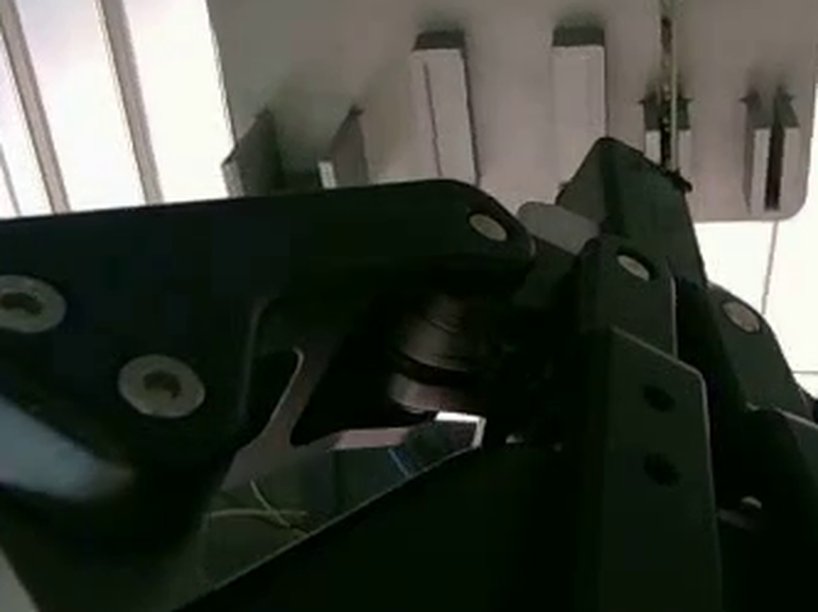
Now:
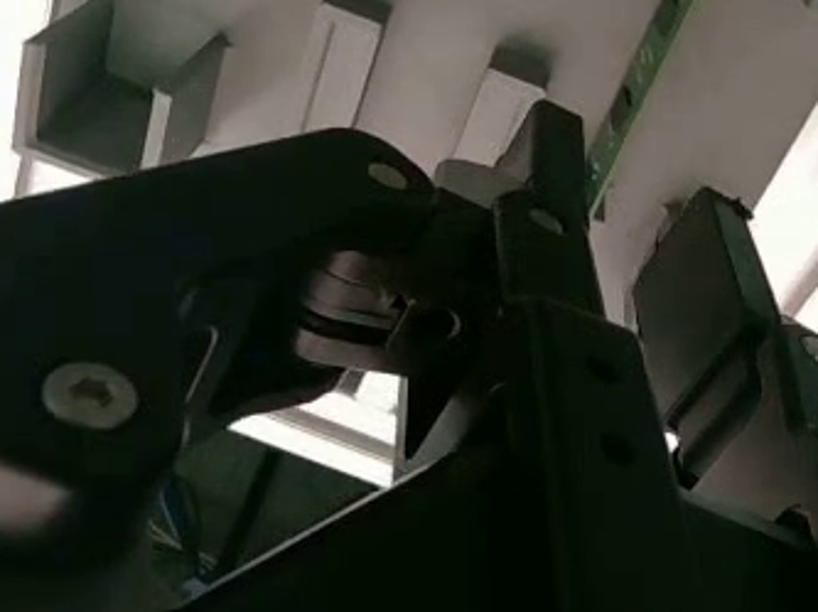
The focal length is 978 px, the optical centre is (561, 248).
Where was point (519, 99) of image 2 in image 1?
[586, 66]
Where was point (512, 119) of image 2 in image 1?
[587, 79]
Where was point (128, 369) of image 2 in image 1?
on the gripper
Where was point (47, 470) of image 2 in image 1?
on the gripper
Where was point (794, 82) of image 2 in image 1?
out of view
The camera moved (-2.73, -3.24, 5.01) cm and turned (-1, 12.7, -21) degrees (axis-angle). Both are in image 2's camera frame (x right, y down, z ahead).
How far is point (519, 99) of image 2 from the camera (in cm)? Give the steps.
In image 1: (586, 66)
Lens distortion: small
With the camera's turn undone = (586, 66) rotated by (1, -12.7, 21) degrees = (440, 28)
Parallax in x = 440 - 519 = -79 px
Pixels from centre = 440 - 561 = -121 px
Depth = (focal length · move right - pixels from centre · move ahead) / parallax = (978 · (-2.73) - (-121) · 5.01) / (-79) = (-2669.94 - (-606.21)) / (-79) = -2063.73 / (-79) = 26.1 cm
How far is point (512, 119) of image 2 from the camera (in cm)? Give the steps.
In image 1: (587, 79)
Lens distortion: small
With the camera's turn undone = (587, 79) rotated by (1, -12.7, 21) degrees = (436, 41)
Parallax in y = 41 - 119 = -78 px
Pixels from centre = 41 - 248 = -207 px
Depth = (focal length · move down - pixels from centre · move ahead) / parallax = (978 · (-3.24) - (-207) · 5.01) / (-78) = (-3168.72 - (-1037.07)) / (-78) = -2131.65 / (-78) = 27.3 cm
